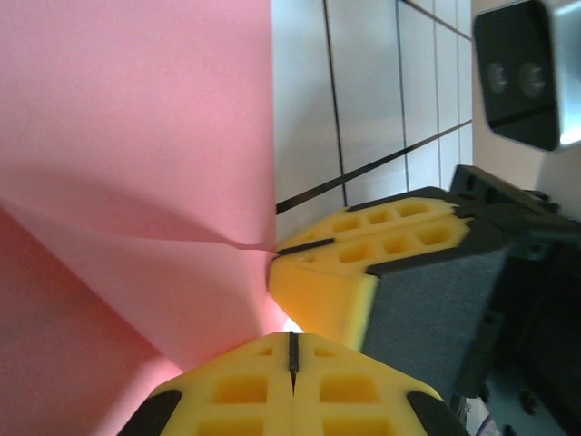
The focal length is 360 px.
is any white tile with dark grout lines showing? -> yes, near the top
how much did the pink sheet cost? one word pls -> unknown
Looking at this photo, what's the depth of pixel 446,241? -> 104 mm
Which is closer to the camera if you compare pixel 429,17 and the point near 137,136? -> The point near 137,136
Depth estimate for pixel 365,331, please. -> 103 mm
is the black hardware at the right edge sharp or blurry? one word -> blurry
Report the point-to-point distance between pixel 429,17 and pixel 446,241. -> 271 mm
